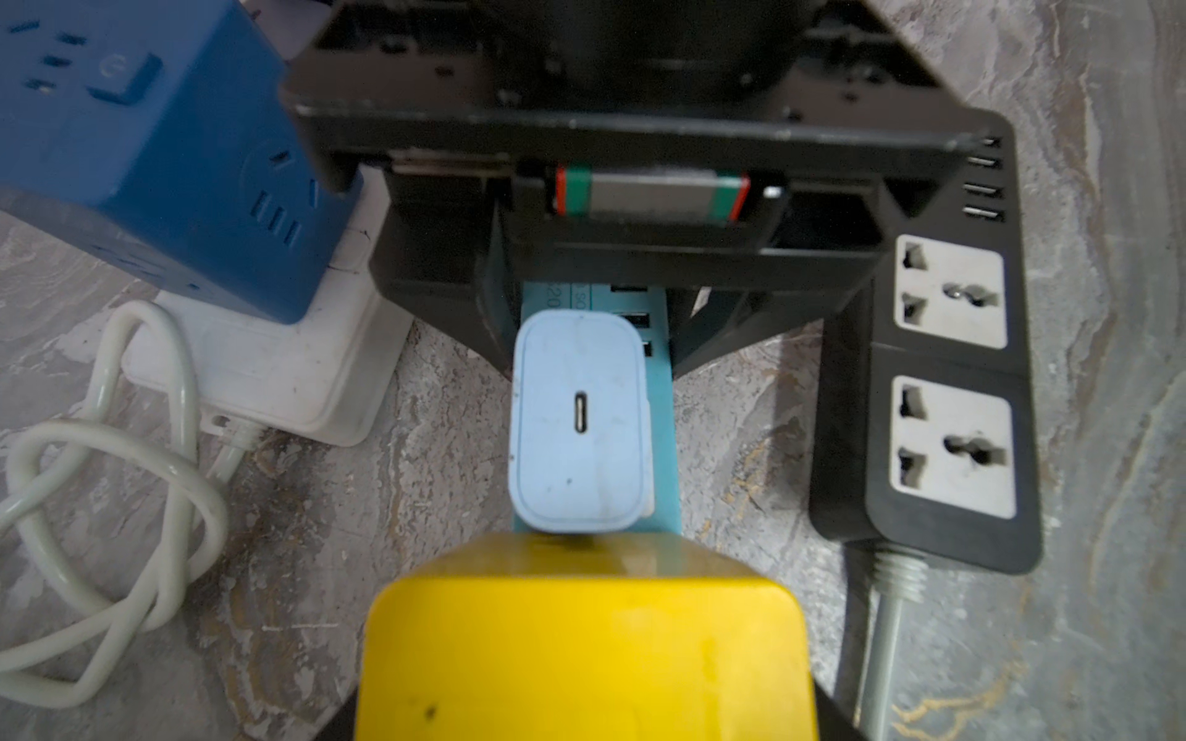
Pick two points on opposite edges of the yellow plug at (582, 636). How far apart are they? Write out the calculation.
Actual span ≈ 5.2 cm
Opposite edges: (365, 636), (807, 636)
Apparent span = 807 - 365 = 442 px
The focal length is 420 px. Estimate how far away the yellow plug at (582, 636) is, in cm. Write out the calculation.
Depth = focal length · actual span / apparent span = 420 · 5.2 / 442 = 4.9 cm
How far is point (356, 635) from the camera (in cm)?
13.8
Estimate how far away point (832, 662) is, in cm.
13.3
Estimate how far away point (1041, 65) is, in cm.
20.2
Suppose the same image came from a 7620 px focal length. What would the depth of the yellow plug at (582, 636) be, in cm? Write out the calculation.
Depth = focal length · actual span / apparent span = 7620 · 5.2 / 442 = 89.6 cm
